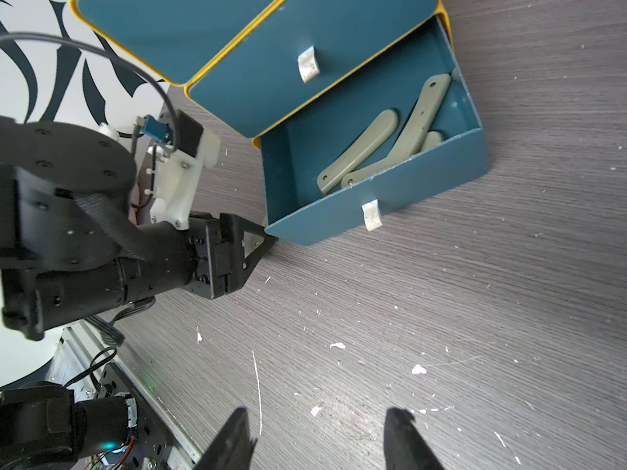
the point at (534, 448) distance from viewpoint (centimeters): 18.5
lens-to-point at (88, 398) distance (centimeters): 50.7
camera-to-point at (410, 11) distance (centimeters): 21.4
